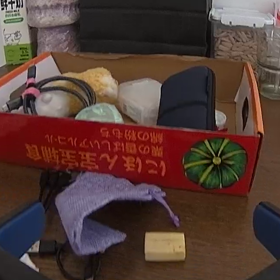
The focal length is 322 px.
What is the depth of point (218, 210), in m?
0.287
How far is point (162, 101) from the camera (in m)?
0.375
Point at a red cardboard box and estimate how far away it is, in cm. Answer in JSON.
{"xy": [106, 150], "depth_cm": 30.6}
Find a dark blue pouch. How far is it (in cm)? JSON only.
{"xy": [188, 96], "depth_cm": 34.6}
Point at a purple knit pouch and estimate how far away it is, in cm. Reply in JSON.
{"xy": [80, 202], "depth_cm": 22.0}
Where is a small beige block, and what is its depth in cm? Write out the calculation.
Pixel: (164, 246)
Edges: (143, 246), (185, 246)
Size in pixels = 185 - 143 = 42 px
Actual size ≈ 3.2 cm
Distance from the camera = focal length * actual size / size in pixels = 322 * 3.2 / 42 = 24.5 cm
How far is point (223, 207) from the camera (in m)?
0.290
